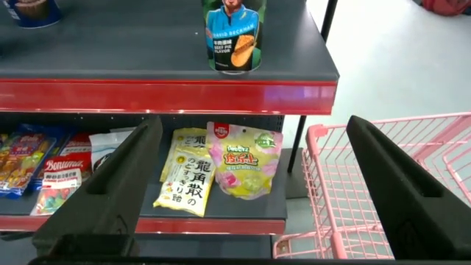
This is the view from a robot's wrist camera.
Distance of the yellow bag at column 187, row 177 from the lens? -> 64.2 cm
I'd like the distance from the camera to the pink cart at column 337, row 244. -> 34.7 cm
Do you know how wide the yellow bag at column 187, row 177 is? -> 11.8 cm
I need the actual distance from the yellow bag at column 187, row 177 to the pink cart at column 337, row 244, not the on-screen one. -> 40.5 cm
